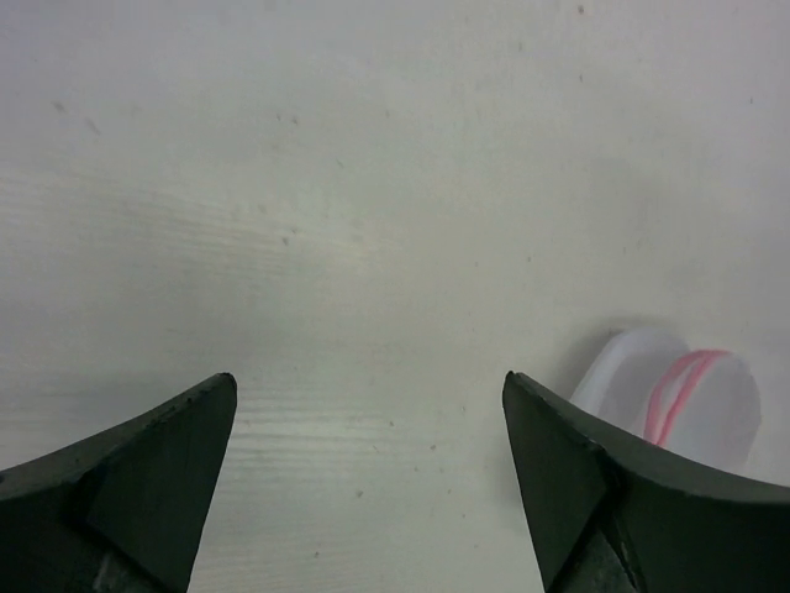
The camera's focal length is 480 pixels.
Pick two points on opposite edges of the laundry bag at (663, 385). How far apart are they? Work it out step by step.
Physical size ≈ 13.1 cm
Edge pixels: (597, 358), (760, 426)
Size in pixels = sqrt((760 - 597)^2 + (426 - 358)^2) = 177 px
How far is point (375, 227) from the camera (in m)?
0.257
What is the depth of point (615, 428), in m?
0.097
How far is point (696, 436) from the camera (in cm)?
29.9
